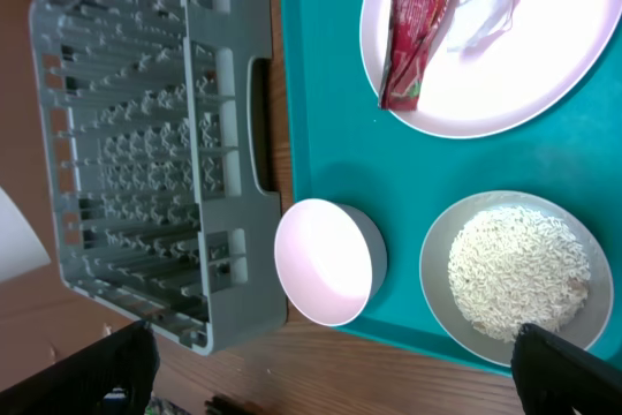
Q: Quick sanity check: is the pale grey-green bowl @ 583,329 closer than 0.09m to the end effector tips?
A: No
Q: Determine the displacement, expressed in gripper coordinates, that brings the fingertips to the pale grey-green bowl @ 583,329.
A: It's 6.3in right, 4.0in down and 4.5in forward.
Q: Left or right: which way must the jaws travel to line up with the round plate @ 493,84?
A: The answer is right.
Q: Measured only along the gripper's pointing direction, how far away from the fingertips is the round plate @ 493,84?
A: Approximately 8.5in.
